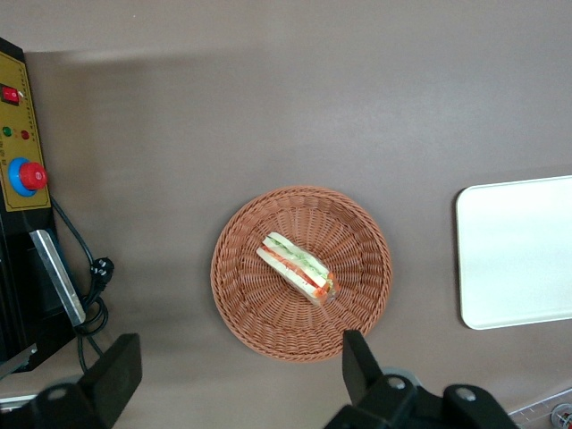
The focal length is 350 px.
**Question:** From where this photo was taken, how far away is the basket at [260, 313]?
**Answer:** Approx. 0.607 metres.

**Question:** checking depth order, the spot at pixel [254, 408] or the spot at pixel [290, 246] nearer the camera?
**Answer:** The spot at pixel [290, 246].

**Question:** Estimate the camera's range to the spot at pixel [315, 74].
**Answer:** Approx. 0.584 metres.

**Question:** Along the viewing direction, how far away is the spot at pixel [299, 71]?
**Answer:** Approx. 0.583 metres.

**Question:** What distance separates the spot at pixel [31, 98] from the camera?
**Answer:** Approx. 0.567 metres.

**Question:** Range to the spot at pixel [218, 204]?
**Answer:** Approx. 0.599 metres.

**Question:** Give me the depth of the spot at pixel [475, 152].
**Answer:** Approx. 0.609 metres.

